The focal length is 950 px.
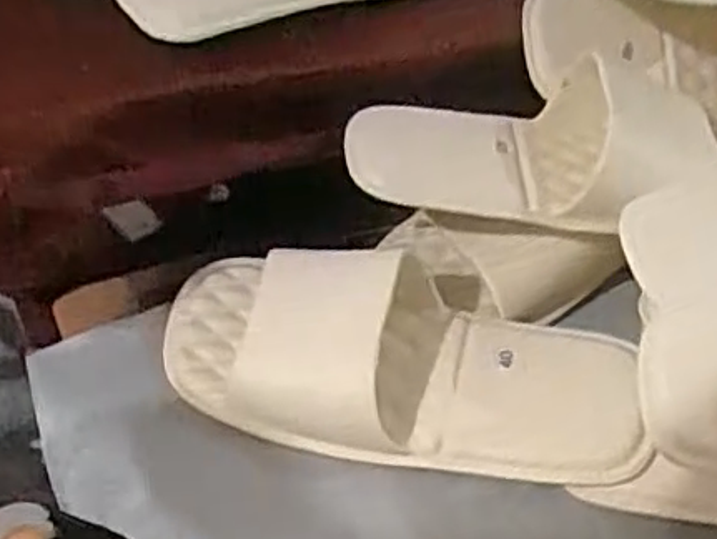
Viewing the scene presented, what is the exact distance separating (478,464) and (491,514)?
0.081 feet

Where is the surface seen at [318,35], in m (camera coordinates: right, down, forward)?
(-0.020, -0.119, 0.506)

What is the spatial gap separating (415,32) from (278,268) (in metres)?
0.145

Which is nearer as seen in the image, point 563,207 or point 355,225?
point 563,207

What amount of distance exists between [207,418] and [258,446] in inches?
1.19

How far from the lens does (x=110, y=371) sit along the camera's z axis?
489mm

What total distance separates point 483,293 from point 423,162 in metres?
0.081

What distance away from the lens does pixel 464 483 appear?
1.460ft

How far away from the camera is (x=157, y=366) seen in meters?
0.482

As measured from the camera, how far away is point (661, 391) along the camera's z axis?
383mm

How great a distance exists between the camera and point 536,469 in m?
0.440

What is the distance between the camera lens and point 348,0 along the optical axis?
0.514 m

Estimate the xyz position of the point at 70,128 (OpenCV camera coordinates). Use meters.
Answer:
(-0.141, -0.068, 0.484)

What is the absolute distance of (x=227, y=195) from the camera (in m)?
0.532

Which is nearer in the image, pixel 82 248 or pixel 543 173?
pixel 543 173

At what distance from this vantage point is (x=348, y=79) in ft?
1.655

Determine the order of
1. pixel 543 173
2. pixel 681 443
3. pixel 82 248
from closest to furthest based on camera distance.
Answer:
pixel 681 443 → pixel 543 173 → pixel 82 248

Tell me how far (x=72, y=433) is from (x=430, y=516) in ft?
0.603

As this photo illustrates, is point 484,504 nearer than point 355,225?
Yes

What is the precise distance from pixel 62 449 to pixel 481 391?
0.685 ft

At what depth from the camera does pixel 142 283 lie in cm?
53.3

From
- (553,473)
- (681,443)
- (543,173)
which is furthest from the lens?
(543,173)

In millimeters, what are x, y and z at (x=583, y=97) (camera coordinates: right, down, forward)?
(119, -90, 507)
